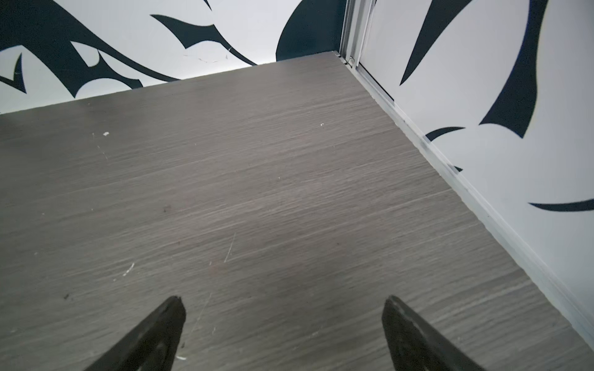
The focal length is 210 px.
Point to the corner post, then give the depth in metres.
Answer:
[356,31], 0.407 metres

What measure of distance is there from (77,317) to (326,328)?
203 mm

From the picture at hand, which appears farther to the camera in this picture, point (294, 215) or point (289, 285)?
point (294, 215)

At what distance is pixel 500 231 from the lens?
0.234m

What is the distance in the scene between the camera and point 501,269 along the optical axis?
0.175 metres

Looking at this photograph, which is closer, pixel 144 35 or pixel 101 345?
pixel 101 345

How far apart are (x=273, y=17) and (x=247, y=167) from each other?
0.950 feet

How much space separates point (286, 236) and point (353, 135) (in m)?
0.162

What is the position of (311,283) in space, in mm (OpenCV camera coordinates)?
(21, 75, 175)

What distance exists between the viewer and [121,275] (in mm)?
188

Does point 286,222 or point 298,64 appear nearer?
point 286,222

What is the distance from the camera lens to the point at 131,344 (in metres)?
0.066

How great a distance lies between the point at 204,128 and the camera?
0.304m

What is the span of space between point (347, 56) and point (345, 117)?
8.24 inches

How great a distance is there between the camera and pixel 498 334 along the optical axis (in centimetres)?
14.9

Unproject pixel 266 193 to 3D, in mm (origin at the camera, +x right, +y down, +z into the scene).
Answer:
(-21, 6, 230)

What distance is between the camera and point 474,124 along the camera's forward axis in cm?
26.3

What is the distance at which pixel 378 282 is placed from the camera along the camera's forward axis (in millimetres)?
172
